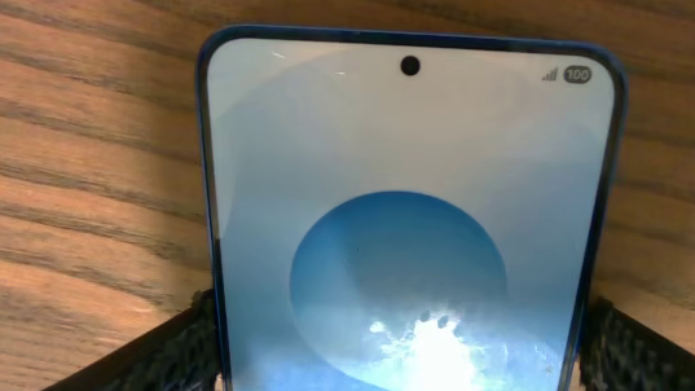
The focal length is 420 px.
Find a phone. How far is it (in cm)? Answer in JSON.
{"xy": [410, 149], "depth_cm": 7.4}
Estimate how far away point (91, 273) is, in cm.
9.2
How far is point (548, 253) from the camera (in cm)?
8.0
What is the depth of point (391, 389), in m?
0.088
